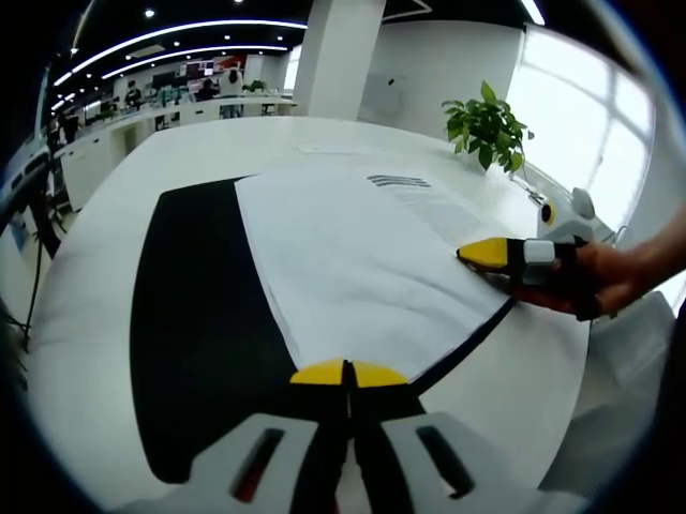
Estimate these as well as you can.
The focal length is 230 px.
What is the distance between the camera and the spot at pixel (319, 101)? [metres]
2.240 m
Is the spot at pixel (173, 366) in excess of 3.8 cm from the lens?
yes
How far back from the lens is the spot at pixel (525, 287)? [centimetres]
17.5 cm
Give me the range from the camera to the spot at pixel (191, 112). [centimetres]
136.9 cm
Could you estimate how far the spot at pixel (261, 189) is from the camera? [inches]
10.3 in
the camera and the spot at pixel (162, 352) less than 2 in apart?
no
